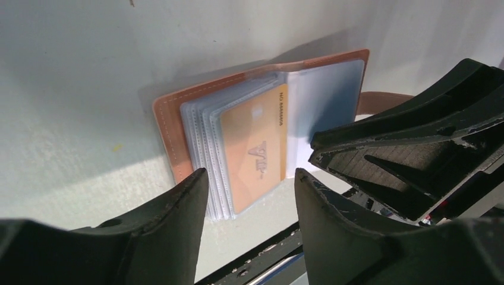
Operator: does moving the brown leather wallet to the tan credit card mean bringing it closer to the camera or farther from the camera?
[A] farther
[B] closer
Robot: [B] closer
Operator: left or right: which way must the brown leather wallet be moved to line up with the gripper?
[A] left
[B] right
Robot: [A] left
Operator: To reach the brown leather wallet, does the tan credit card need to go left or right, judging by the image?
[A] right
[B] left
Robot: [A] right
